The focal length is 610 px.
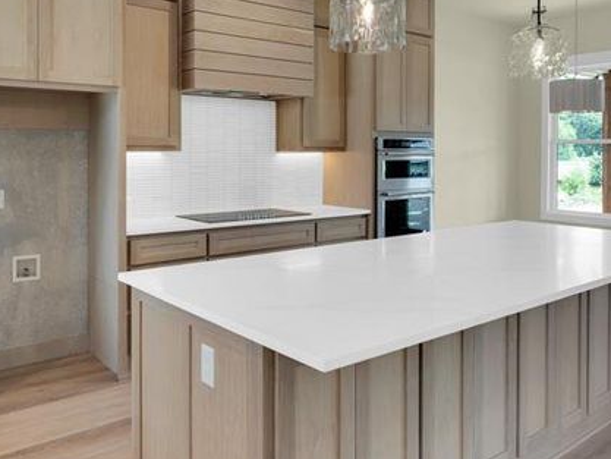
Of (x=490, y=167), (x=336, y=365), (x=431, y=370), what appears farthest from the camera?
(x=490, y=167)

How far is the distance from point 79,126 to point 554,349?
9.62 ft

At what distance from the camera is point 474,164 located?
6480 millimetres

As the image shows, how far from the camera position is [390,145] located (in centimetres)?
487

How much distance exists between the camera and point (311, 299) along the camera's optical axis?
184 cm

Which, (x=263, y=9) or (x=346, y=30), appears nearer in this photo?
(x=346, y=30)

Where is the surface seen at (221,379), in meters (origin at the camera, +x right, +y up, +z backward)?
(-0.24, -0.42, -1.83)

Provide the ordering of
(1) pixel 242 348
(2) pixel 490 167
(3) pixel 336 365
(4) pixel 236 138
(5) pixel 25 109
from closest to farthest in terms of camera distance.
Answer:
(3) pixel 336 365 < (1) pixel 242 348 < (5) pixel 25 109 < (4) pixel 236 138 < (2) pixel 490 167

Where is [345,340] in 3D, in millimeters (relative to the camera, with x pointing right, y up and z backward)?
(94, -253, -1454)

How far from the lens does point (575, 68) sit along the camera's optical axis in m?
6.13

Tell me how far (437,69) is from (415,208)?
1.77 metres

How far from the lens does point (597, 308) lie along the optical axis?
286 centimetres

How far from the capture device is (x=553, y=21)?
6259mm

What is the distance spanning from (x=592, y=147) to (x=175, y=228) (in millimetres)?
4702

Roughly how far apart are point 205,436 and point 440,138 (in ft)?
15.6

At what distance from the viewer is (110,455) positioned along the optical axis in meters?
2.77

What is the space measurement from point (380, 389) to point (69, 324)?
8.47ft

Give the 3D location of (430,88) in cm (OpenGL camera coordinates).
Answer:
(108, 123, -515)

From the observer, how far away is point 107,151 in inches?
139

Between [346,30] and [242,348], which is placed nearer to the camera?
[242,348]

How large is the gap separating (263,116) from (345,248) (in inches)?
83.9

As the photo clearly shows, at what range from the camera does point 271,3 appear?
4.05 meters

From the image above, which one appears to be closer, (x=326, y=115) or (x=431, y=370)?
(x=431, y=370)
